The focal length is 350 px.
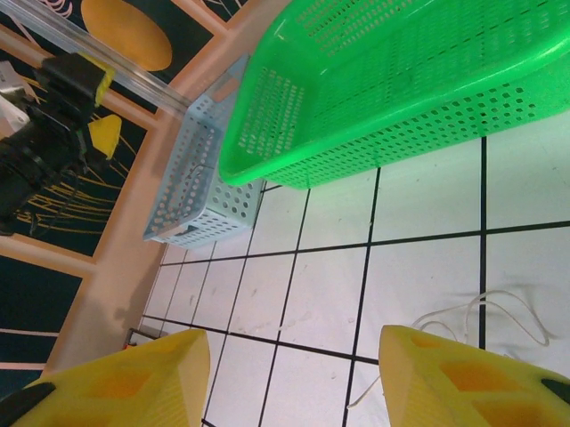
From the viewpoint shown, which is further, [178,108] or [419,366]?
[178,108]

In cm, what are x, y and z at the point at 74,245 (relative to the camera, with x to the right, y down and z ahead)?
(-41.0, 5.4, 68.0)

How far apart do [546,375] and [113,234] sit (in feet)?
2.548

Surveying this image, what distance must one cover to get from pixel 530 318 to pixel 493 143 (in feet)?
0.438

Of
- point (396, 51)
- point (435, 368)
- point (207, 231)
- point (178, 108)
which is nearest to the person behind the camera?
point (435, 368)

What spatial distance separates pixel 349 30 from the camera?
44.6 cm

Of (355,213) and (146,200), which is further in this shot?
(146,200)

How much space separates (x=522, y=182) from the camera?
0.243m

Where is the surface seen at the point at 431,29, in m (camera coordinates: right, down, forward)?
(0.155, -0.198, 0.367)

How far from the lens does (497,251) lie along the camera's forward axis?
0.238 metres

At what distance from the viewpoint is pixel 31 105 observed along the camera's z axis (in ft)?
1.167

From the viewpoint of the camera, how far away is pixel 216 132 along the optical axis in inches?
28.25

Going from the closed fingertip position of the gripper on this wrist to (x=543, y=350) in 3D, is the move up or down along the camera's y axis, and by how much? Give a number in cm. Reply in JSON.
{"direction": "down", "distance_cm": 4.1}

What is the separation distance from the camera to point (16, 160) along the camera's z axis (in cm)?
34.3

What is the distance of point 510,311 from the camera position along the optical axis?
0.714ft

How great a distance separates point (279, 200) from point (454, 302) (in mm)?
270

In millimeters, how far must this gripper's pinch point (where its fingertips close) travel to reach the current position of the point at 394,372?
26

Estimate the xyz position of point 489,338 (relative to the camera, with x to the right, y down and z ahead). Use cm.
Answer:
(13.0, 7.7, 22.1)

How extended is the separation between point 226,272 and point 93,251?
0.363 m

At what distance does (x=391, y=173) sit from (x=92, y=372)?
0.314 metres

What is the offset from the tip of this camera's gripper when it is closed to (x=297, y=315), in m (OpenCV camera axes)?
(0.011, 0.065, 0.265)

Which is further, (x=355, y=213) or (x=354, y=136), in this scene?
(x=355, y=213)

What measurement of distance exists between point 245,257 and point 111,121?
10.08 inches

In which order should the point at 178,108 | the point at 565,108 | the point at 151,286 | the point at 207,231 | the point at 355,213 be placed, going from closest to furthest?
the point at 565,108, the point at 355,213, the point at 207,231, the point at 151,286, the point at 178,108

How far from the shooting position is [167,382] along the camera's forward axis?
66 millimetres

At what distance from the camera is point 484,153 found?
0.895 ft

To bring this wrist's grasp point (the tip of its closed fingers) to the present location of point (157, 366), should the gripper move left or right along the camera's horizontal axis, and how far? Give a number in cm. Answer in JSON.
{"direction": "left", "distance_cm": 2.8}
